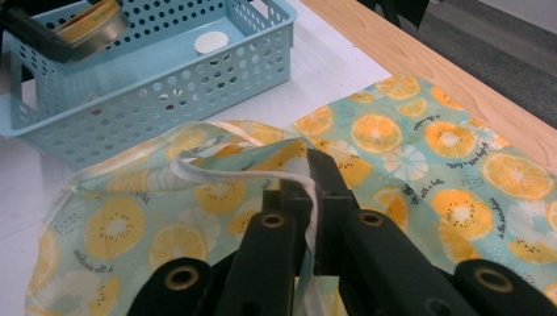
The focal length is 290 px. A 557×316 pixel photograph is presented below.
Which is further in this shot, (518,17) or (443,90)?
(518,17)

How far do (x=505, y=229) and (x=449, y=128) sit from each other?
10.7 centimetres

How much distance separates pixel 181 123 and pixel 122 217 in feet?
0.399

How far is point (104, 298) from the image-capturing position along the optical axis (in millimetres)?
217

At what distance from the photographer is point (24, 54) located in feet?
1.095

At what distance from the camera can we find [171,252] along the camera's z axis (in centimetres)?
23.9

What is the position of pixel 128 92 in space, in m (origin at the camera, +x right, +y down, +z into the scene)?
(-0.137, -0.059, 0.260)

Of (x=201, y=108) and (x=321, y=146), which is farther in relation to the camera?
(x=201, y=108)

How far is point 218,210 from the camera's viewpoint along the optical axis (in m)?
0.257

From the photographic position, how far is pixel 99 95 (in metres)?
0.380

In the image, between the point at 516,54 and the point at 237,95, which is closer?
the point at 237,95

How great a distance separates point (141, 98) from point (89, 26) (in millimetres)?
69

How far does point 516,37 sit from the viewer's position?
4.202 ft

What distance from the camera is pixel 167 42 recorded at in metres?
0.431

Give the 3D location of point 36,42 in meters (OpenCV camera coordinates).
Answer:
(-0.181, -0.086, 0.212)

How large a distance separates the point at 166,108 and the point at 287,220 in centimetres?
26.2

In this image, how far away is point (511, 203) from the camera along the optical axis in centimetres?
23.8
